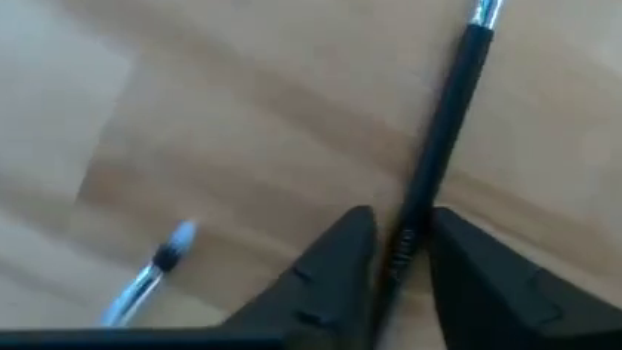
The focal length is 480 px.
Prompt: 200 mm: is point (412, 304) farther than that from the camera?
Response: no

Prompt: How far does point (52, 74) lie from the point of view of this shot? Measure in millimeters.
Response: 89 mm

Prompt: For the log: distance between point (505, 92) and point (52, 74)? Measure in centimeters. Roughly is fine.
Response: 8 cm

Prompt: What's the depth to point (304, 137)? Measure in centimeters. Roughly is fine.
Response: 9 cm

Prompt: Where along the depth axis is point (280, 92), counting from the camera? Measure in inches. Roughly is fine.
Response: 3 in

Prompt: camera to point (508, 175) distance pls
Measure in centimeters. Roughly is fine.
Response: 9 cm

